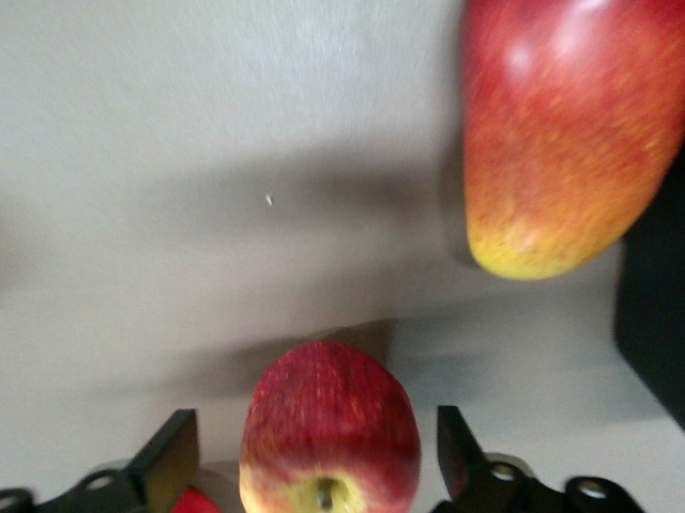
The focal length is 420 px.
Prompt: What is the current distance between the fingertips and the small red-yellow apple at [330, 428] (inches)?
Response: The small red-yellow apple at [330, 428] is located 1.2in from the end effector's fingertips.

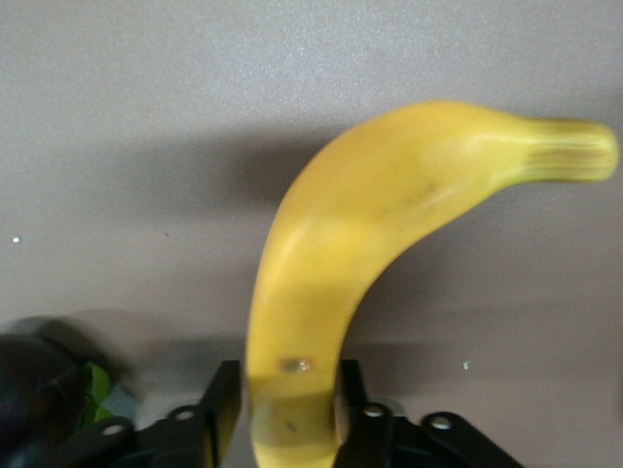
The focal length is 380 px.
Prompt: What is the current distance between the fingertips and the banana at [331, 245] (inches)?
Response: The banana at [331, 245] is located 3.4in from the end effector's fingertips.

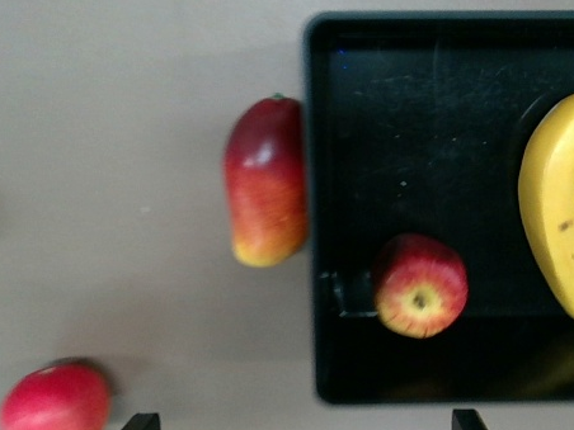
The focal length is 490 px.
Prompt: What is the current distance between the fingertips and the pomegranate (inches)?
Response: The pomegranate is located 12.2in from the end effector's fingertips.

